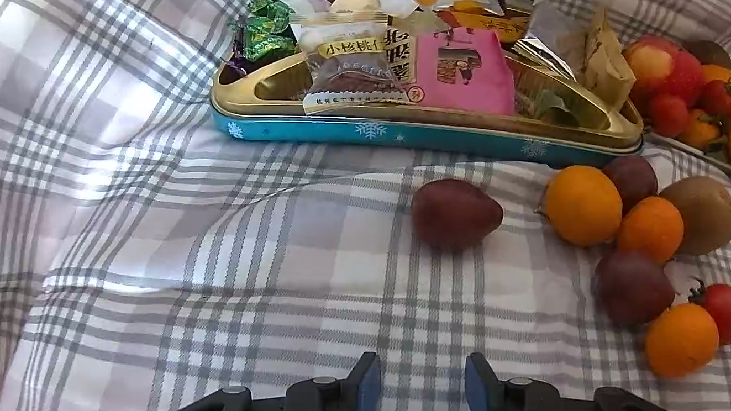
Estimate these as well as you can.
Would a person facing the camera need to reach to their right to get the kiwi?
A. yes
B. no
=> B. no
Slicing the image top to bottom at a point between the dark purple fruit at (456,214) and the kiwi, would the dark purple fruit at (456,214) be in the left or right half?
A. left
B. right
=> A. left
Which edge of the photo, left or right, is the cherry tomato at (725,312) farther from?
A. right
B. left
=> B. left
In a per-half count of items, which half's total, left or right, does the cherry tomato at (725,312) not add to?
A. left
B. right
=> A. left
